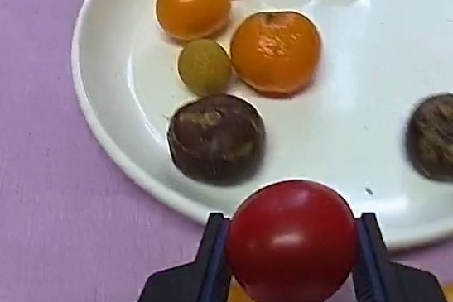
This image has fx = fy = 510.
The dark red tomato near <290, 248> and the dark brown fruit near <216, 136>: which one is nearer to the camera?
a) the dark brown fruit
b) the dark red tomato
b
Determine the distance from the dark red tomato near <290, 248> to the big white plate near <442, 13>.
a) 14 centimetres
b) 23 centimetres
b
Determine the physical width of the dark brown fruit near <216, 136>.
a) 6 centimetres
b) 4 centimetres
b
